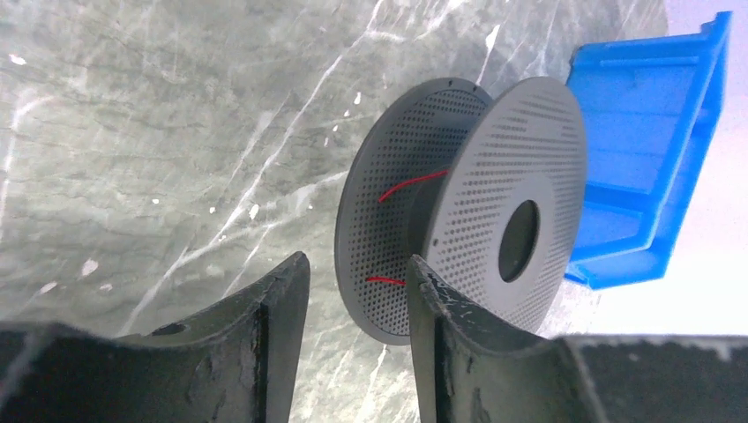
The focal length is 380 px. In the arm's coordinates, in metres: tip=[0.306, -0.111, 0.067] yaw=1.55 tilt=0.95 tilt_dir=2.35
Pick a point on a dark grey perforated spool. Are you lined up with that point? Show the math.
Dark grey perforated spool: at (414, 140)
Going straight down, the gripper lands at: (276, 224)
Error right in the picture ≈ 0.098 m
Error up in the picture ≈ 0.037 m
Picture right, in the arm's axes = (cos(yaw), sin(yaw)) = (cos(1.55), sin(1.55)) = (0.021, 1.000)
Picture up, in the arm's axes = (-sin(yaw), cos(yaw)) = (-1.000, 0.021)
Move = error right * picture right + error up * picture up = 0.098 * (0.021, 1.000) + 0.037 * (-1.000, 0.021) = (-0.035, 0.099) m
Goal = tip + move = (0.306, -0.111) + (-0.035, 0.099) = (0.271, -0.012) m
Distance to move = sqrt((-0.035)^2 + 0.099^2) = 0.105 m
Lined up (within 0.02 m)? 0.105 >= 0.02, so no
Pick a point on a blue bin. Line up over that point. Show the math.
Blue bin: at (645, 84)
Going straight down, the gripper lands at: (276, 224)
Error right in the picture ≈ 0.318 m
Error up in the picture ≈ 0.081 m
Picture right, in the arm's axes = (cos(yaw), sin(yaw)) = (cos(1.55), sin(1.55)) = (0.021, 1.000)
Picture up, in the arm's axes = (-sin(yaw), cos(yaw)) = (-1.000, 0.021)
Move = error right * picture right + error up * picture up = 0.318 * (0.021, 1.000) + 0.081 * (-1.000, 0.021) = (-0.074, 0.320) m
Goal = tip + move = (0.306, -0.111) + (-0.074, 0.320) = (0.232, 0.209) m
Distance to move = sqrt((-0.074)^2 + 0.320^2) = 0.328 m
Lined up before moving (within 0.02 m)? 0.328 >= 0.02, so no
